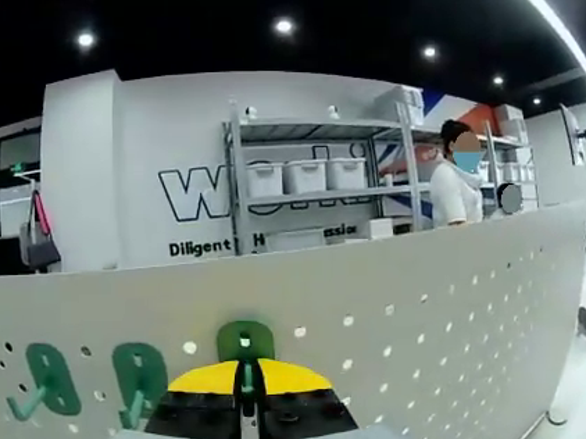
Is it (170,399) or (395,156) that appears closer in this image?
(170,399)

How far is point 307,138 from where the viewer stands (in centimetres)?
261.8

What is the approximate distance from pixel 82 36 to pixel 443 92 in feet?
14.14

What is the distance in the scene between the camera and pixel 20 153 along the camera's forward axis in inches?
88.05

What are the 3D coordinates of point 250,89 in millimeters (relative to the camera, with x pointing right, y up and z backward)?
(-373, 1256, -2623)

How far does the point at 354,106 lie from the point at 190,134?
5.713ft

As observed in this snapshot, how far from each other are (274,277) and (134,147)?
263.0cm

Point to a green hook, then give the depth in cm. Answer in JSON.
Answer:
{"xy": [245, 342], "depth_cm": 11.6}

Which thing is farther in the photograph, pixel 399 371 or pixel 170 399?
pixel 399 371

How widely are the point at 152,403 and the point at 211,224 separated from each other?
2.46 metres

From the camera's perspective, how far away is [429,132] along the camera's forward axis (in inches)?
103.64

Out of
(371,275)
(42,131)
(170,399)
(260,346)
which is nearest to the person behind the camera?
(170,399)

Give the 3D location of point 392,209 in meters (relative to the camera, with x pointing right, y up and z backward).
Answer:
(1.077, 0.112, -3.044)

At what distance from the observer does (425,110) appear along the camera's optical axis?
3.32 m

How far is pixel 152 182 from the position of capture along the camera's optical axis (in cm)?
232.1

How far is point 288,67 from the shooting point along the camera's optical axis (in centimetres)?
275.6

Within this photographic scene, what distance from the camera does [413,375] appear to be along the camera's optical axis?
6.14 inches

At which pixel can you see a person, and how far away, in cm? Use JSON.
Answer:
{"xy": [457, 179], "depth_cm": 141.4}

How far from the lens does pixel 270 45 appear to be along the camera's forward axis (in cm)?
259.1

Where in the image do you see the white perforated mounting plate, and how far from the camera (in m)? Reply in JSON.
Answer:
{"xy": [417, 313], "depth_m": 0.154}
